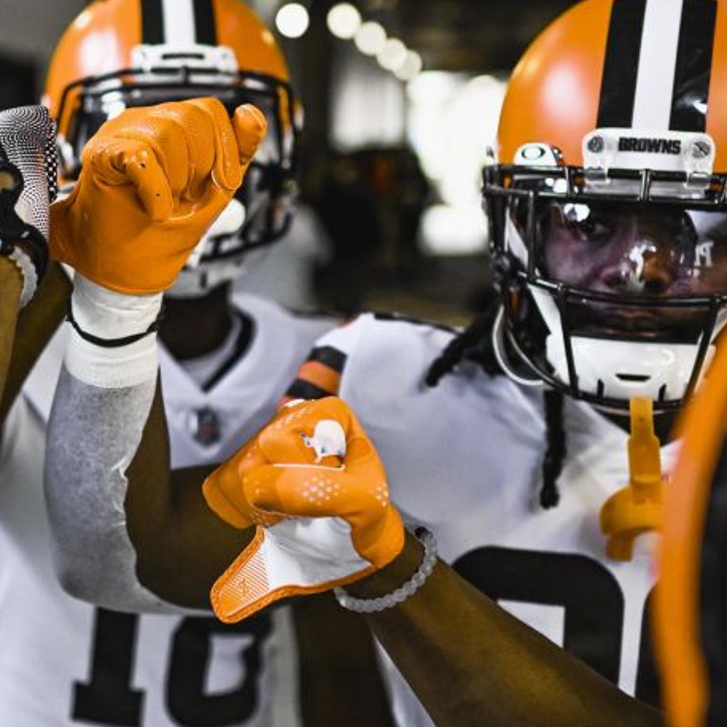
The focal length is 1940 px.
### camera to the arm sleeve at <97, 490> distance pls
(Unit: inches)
Approximately 59.5 inches.

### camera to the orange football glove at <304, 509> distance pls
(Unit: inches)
Approximately 48.0 inches.

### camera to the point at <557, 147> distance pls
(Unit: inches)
Approximately 61.8 inches.

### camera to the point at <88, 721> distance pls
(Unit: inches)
Approximately 74.1 inches.

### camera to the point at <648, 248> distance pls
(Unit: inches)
Approximately 60.5 inches.

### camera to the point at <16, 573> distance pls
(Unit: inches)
Approximately 75.2 inches.

